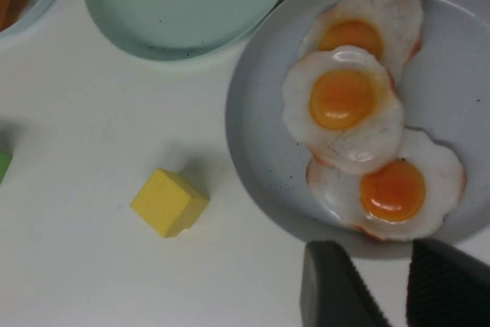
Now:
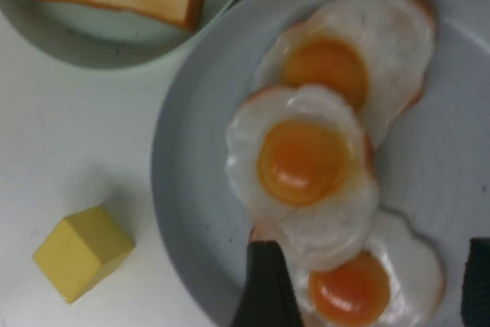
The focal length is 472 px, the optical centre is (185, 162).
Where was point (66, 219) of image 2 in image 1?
[159, 169]
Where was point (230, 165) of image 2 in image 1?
[287, 113]
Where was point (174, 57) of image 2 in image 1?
[234, 53]
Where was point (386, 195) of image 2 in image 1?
[408, 119]
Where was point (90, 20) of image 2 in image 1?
[167, 38]
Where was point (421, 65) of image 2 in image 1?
[417, 23]
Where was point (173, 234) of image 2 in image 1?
[246, 173]
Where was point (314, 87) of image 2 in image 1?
[345, 46]
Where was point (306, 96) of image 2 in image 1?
[341, 51]
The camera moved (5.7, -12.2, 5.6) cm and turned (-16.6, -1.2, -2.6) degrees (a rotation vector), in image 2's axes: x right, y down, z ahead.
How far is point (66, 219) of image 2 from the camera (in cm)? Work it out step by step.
Match in image 1: (159, 169)
Lens distortion: small
With the camera's turn undone = (159, 169) rotated by (16.6, 1.2, 2.6) degrees = (171, 28)
Parallax in y = 28 - 219 = -191 px
Pixels from centre = 28 - 162 = -134 px
Depth = (focal length * move down - pixels from centre * move ahead) / parallax = (472 * (-12.2) - (-134) * 5.6) / (-191) = (-5758.4 - (-750.4)) / (-191) = -5008 / (-191) = 26.2 cm
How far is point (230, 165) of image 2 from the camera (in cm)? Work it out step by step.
Match in image 1: (287, 113)
Lens distortion: small
With the camera's turn undone = (287, 113) rotated by (16.6, 1.2, 2.6) degrees = (311, -29)
Parallax in y = -29 - 165 = -194 px
Pixels from centre = -29 - 162 = -191 px
Depth = (focal length * move down - pixels from centre * move ahead) / parallax = (472 * (-12.2) - (-191) * 5.6) / (-194) = (-5758.4 - (-1069.6)) / (-194) = -4688.8 / (-194) = 24.2 cm
